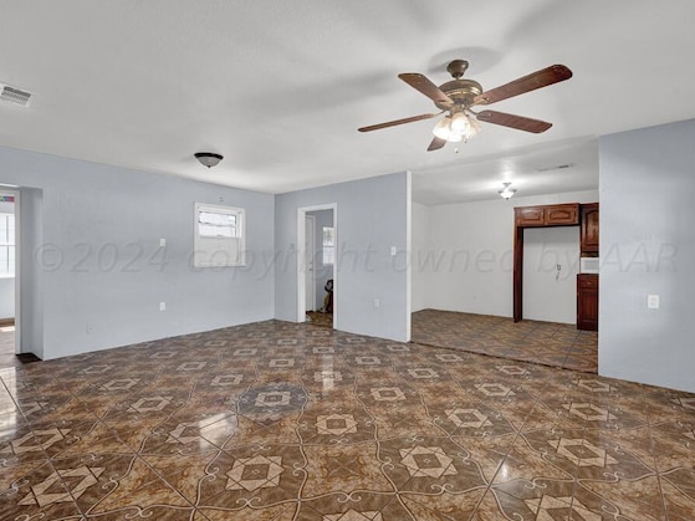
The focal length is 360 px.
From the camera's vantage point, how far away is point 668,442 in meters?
2.39

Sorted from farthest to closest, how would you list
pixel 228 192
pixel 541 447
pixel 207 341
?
pixel 228 192 → pixel 207 341 → pixel 541 447

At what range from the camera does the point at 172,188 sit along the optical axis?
18.6 ft

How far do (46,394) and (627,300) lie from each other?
562 cm

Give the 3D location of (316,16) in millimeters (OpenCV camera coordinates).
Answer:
(-161, -1275, 1867)

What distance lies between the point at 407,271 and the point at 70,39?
13.9 ft

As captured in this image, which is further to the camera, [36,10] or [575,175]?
[575,175]

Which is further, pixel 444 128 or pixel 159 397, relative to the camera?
pixel 159 397

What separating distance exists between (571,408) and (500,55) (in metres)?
2.75

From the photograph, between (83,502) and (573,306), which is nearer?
(83,502)

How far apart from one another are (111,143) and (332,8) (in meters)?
3.35

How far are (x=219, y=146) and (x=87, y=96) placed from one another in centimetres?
135

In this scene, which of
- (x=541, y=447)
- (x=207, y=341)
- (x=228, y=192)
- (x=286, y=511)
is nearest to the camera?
(x=286, y=511)

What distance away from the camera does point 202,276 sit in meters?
6.07

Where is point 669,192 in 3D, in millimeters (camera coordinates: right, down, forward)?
(3034, -645, 3303)

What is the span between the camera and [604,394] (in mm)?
3197

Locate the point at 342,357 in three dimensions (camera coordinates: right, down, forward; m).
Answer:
(-0.06, 1.21, 4.49)

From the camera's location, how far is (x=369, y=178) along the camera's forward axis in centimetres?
565

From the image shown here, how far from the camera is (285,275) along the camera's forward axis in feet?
22.8

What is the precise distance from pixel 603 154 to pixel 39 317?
6778mm

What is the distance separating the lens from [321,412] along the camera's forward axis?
9.52ft

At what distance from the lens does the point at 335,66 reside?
2.34 meters

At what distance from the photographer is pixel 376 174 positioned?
5.47 meters
